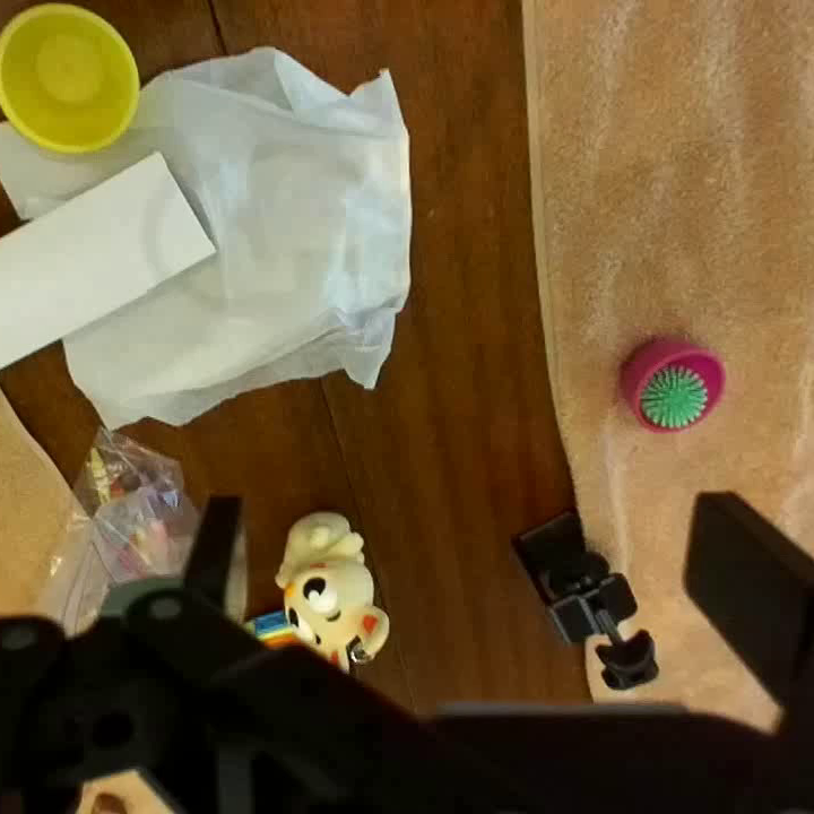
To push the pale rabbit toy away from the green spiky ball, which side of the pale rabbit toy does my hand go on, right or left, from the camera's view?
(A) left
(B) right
(B)

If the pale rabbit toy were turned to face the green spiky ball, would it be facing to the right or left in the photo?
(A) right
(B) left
(A)

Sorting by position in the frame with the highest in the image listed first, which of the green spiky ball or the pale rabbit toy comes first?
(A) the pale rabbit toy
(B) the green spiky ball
(B)

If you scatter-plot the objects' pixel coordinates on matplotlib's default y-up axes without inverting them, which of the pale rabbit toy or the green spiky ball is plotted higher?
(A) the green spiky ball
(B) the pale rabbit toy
(B)

